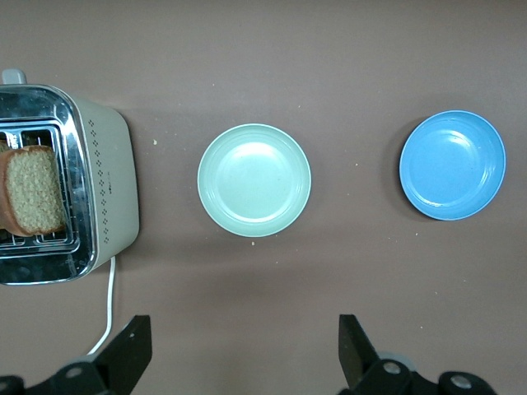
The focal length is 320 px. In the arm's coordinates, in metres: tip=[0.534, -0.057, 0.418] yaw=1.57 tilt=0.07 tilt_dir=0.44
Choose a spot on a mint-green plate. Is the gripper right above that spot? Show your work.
Mint-green plate: pixel (253, 173)
Where the gripper would land: (254, 200)
Error right in the picture ≈ 0.000 m
Error up in the picture ≈ 0.050 m
Picture right, in the arm's axes = (cos(yaw), sin(yaw)) = (cos(1.57), sin(1.57)) = (0.001, 1.000)
Picture up, in the arm's axes = (-sin(yaw), cos(yaw)) = (-1.000, 0.001)
Move = error right × picture right + error up × picture up = 0.000 × (0.001, 1.000) + 0.050 × (-1.000, 0.001) = (-0.050, 0.000) m
New position = tip + move = (0.534, -0.057) + (-0.050, 0.000) = (0.484, -0.057) m
Distance to move = √((-0.050)² + 0.000²) = 0.050 m
Lined up (within 0.02 m)? 0.050 ≥ 0.02, so no
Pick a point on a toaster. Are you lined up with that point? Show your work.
Toaster: pixel (86, 133)
Where the gripper would land: (254, 200)
Error right in the picture ≈ -0.207 m
Error up in the picture ≈ 0.116 m
Picture right, in the arm's axes = (cos(yaw), sin(yaw)) = (cos(1.57), sin(1.57)) = (0.001, 1.000)
Picture up, in the arm's axes = (-sin(yaw), cos(yaw)) = (-1.000, 0.001)
Move = error right × picture right + error up × picture up = -0.207 × (0.001, 1.000) + 0.116 × (-1.000, 0.001) = (-0.116, -0.207) m
New position = tip + move = (0.534, -0.057) + (-0.116, -0.207) = (0.418, -0.264) m
Distance to move = √((-0.116)² + (-0.207)²) = 0.237 m
Lined up (within 0.02 m)? 0.237 ≥ 0.02, so no
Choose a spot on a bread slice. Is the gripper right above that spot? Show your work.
Bread slice: pixel (31, 207)
Where the gripper would land: (254, 200)
Error right in the picture ≈ -0.258 m
Error up in the picture ≈ 0.029 m, after correcting for the viewing angle (in raw pixels, the point is below the landing spot)
Picture right, in the arm's axes = (cos(yaw), sin(yaw)) = (cos(1.57), sin(1.57)) = (0.001, 1.000)
Picture up, in the arm's axes = (-sin(yaw), cos(yaw)) = (-1.000, 0.001)
Move = error right × picture right + error up × picture up = -0.258 × (0.001, 1.000) + 0.029 × (-1.000, 0.001) = (-0.029, -0.258) m
New position = tip + move = (0.534, -0.057) + (-0.029, -0.258) = (0.505, -0.315) m
Distance to move = √((-0.029)² + (-0.258)²) = 0.260 m
Lined up (within 0.02 m)? 0.260 ≥ 0.02, so no
